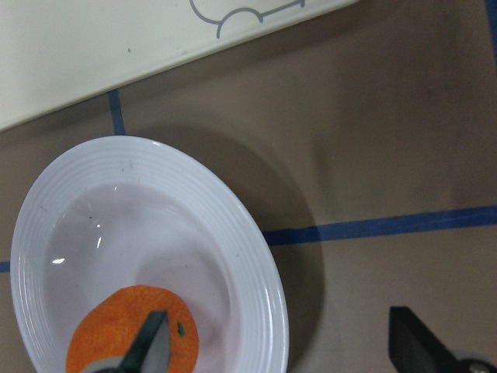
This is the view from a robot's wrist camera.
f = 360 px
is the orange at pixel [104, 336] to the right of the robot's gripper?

nope

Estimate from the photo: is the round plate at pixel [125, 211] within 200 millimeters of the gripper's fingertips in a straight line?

yep

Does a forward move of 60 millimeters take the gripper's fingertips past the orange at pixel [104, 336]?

yep

